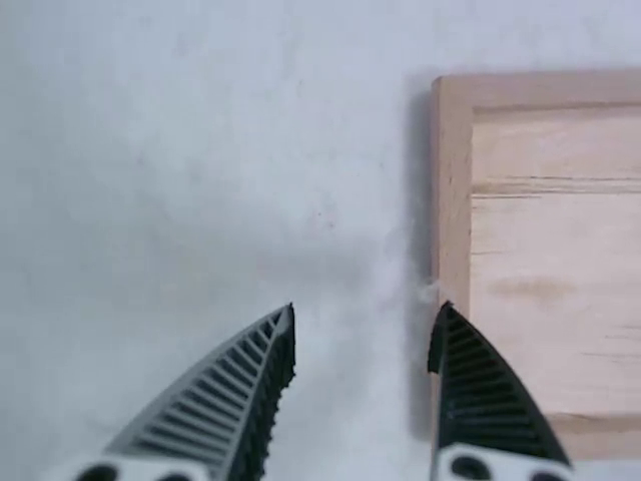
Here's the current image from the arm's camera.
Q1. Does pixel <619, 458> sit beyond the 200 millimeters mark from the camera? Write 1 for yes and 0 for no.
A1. 0

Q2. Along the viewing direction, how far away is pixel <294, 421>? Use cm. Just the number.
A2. 15

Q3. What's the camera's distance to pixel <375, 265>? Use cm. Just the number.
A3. 15

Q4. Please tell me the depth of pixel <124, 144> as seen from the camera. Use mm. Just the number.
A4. 143

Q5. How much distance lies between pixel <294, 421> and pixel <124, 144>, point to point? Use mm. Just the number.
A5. 106

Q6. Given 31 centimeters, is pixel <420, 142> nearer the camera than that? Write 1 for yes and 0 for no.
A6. 1

